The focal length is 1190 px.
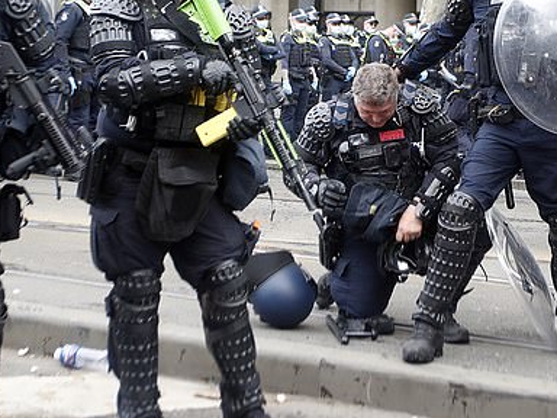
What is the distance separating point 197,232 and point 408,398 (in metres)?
1.25

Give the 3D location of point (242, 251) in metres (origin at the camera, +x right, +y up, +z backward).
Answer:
(-0.13, -0.15, -4.31)

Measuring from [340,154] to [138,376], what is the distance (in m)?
1.83

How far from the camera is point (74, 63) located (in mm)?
11190

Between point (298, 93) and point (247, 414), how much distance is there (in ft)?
42.3

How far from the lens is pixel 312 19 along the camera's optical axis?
18437mm

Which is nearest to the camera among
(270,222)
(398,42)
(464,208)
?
(464,208)

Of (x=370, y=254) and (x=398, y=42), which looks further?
(x=398, y=42)

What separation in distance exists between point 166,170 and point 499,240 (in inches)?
78.5

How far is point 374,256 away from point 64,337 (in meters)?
1.48

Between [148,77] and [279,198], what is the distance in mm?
6709

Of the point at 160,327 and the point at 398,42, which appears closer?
the point at 160,327

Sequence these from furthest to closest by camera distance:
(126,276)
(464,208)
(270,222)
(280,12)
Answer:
(280,12)
(270,222)
(464,208)
(126,276)

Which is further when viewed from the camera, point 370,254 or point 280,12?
point 280,12

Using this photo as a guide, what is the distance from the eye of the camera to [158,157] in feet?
13.3

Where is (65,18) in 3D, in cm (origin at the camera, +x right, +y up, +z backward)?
(-203, 182, -1128)

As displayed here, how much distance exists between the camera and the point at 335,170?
5.68 m

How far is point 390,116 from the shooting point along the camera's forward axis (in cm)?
552

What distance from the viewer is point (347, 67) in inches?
696

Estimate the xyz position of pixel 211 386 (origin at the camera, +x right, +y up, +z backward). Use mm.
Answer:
(-289, -761, -5122)

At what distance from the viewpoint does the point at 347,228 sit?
5555mm

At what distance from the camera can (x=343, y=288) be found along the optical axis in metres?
5.59

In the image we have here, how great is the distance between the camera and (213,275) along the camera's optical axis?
4196 millimetres
